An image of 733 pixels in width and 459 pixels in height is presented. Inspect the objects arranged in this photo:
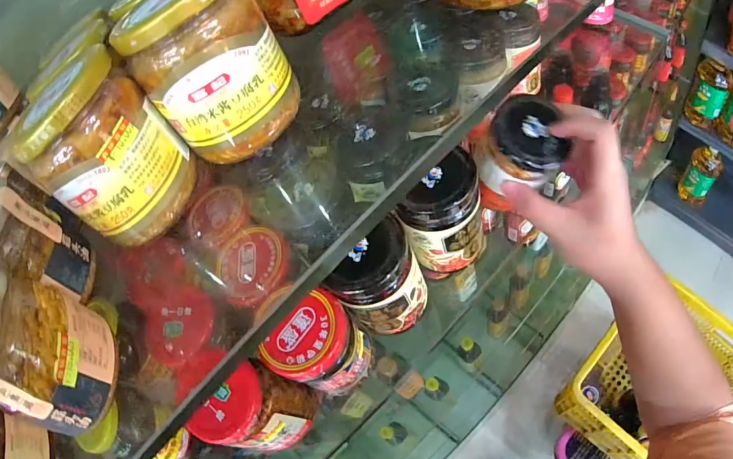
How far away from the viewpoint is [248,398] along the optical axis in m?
0.24

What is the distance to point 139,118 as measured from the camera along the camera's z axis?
6.24 inches

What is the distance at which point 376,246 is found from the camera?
26.5cm

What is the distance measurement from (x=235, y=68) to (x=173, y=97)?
0.03 m

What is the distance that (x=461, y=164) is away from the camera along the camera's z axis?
0.28 metres

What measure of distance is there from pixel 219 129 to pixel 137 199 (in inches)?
1.99

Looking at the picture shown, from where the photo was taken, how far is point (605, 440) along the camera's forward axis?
2.467 feet

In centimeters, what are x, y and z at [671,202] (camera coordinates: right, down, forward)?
(145.8, -14.4, 155.2)

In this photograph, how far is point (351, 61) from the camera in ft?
0.94

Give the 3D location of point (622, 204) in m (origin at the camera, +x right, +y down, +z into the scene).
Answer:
(0.189, -0.020, 0.258)

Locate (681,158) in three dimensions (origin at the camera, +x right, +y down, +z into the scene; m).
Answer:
(1.380, -0.329, 1.375)

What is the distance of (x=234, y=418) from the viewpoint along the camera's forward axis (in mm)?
235

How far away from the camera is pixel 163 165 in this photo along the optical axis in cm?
17.5

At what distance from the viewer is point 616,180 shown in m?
0.25
